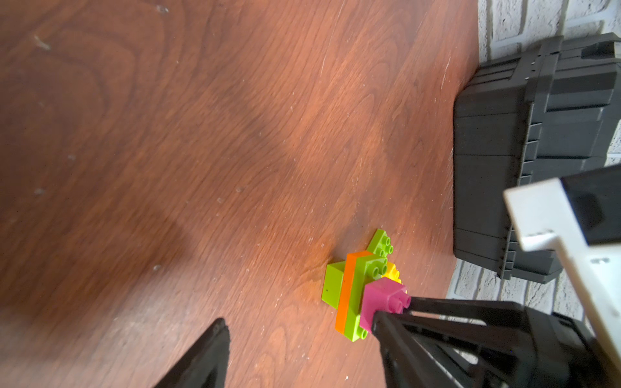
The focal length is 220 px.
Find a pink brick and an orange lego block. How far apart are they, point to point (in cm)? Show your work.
Pink brick: pixel (385, 296), depth: about 16.6 cm
Orange lego block: pixel (350, 262), depth: about 18.3 cm
Difference in the image plane: about 3.0 cm
Depth difference = 18.3 - 16.6 = 1.7 cm
Straight-line distance = sqrt(difference in the image plane^2 + depth difference^2) = sqrt(3.0^2 + 1.7^2) = 3.4 cm
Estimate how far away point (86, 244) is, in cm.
8.8
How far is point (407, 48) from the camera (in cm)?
24.0
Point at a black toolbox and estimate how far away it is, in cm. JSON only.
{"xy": [538, 105], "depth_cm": 29.5}
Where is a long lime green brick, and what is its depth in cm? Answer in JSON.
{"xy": [380, 247], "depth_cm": 24.6}
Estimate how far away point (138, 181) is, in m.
0.10
